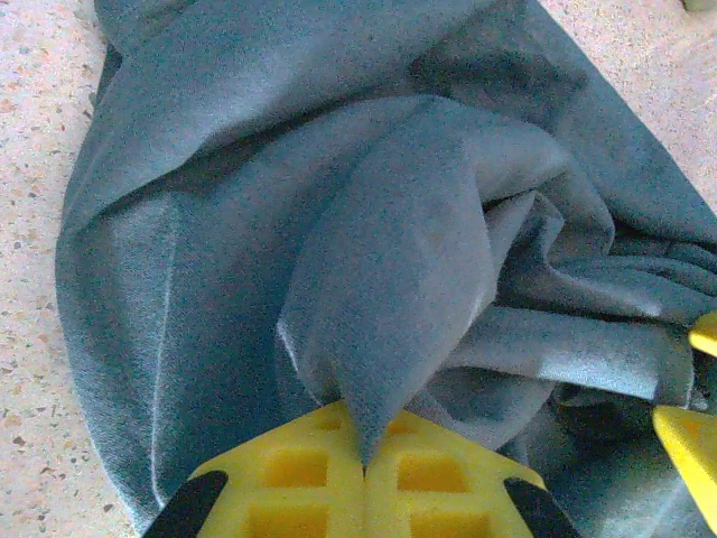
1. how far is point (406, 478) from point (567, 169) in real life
14.9 cm
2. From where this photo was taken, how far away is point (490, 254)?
11.0 cm
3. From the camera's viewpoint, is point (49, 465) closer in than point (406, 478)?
no
